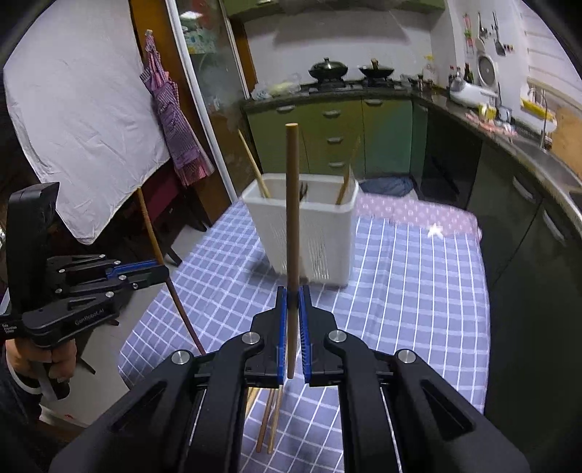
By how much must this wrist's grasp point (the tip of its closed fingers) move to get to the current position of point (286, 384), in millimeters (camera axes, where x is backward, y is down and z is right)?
(-121, 153, -5)

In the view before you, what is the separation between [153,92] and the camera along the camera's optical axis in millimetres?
894

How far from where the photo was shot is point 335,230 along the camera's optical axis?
259 millimetres

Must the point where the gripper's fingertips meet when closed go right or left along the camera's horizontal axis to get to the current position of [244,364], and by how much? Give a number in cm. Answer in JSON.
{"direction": "left", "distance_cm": 1.7}

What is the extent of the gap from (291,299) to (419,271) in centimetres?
30.7

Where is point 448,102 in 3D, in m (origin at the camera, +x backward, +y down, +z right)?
(-0.948, -0.873, 1.010)

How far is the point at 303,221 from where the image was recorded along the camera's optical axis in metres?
0.269

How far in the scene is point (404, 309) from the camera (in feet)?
0.957

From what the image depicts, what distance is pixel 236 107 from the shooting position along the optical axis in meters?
1.416

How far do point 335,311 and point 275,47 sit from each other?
2192 millimetres

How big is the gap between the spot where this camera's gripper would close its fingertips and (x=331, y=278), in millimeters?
219

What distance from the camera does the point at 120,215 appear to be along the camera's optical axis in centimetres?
118.2

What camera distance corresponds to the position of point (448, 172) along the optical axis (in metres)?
0.985

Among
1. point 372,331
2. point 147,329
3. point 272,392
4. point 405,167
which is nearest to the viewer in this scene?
point 272,392

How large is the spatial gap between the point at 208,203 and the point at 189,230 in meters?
0.440

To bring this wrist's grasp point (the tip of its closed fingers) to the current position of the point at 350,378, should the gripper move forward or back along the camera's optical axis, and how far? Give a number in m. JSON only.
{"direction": "back", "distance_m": 0.071}

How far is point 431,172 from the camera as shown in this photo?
1221 mm

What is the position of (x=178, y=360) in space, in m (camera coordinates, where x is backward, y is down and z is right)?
(-0.065, 0.043, -0.040)

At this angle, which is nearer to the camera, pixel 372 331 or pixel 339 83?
pixel 372 331

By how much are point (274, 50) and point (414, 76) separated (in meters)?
1.279

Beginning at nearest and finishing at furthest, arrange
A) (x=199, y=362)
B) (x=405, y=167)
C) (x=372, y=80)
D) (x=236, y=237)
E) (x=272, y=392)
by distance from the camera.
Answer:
(x=199, y=362) < (x=272, y=392) < (x=236, y=237) < (x=372, y=80) < (x=405, y=167)

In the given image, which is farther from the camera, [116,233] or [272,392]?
[116,233]

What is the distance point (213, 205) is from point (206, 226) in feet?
0.980

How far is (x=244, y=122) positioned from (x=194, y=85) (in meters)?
0.699

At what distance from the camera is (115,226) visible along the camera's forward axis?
1.223 metres

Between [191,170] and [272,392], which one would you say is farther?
[191,170]

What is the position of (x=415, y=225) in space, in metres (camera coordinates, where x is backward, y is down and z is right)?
(-0.407, -0.031, 0.258)
